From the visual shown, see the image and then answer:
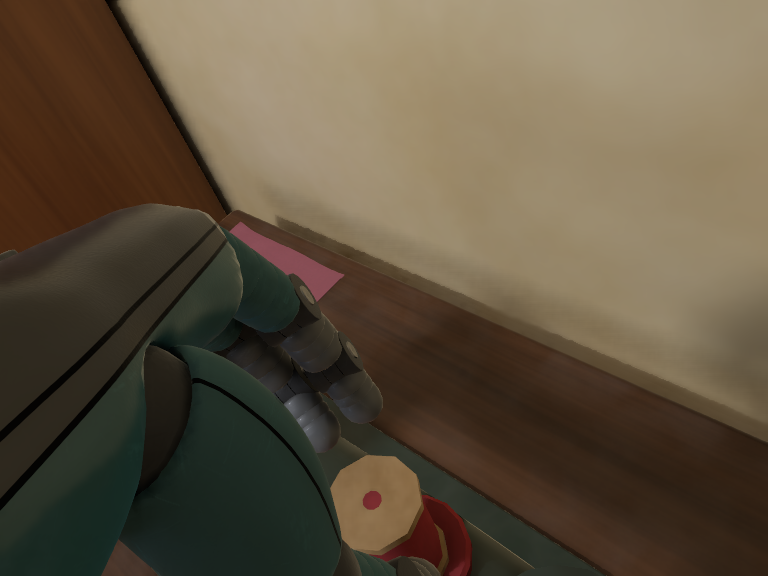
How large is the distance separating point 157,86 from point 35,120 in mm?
155

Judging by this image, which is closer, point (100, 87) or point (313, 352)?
point (313, 352)

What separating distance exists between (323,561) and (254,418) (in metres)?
0.028

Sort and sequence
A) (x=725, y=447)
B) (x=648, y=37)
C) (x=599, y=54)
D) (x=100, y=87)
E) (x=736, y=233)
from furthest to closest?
(x=100, y=87) > (x=725, y=447) > (x=736, y=233) > (x=599, y=54) > (x=648, y=37)

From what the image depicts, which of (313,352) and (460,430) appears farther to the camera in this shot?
(460,430)

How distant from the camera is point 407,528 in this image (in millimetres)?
175

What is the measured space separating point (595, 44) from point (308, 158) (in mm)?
358

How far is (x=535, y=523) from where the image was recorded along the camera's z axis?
416mm

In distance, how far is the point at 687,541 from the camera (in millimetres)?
386

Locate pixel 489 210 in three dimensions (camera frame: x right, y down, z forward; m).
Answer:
(0.086, -0.063, 0.509)

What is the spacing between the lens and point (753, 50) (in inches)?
11.60

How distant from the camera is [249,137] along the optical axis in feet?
2.296

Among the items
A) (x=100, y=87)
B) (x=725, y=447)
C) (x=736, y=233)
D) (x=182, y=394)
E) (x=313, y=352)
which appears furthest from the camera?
(x=100, y=87)

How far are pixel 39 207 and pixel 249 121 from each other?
25.6cm

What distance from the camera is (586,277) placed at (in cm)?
48.8

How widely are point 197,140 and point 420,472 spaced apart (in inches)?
21.40

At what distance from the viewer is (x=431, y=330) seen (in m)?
0.550

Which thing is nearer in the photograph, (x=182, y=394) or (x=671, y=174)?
(x=182, y=394)

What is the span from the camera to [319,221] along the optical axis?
732 millimetres

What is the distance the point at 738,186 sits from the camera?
0.349 metres

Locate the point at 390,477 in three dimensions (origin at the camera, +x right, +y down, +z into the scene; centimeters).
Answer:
(0.2, 5.7, 18.7)

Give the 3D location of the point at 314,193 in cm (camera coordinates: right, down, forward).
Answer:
(-7.7, -10.5, 69.1)

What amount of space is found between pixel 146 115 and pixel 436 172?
0.418 meters
